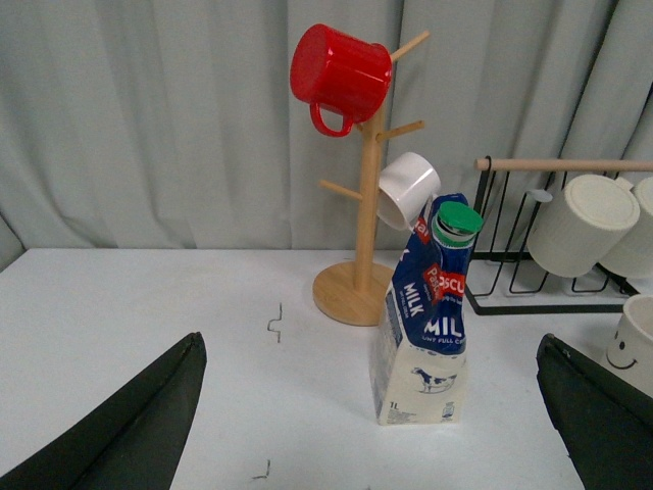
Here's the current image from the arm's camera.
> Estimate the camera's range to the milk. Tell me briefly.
About 30 cm.
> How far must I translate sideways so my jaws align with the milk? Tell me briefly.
Roughly 7 cm right for the milk.
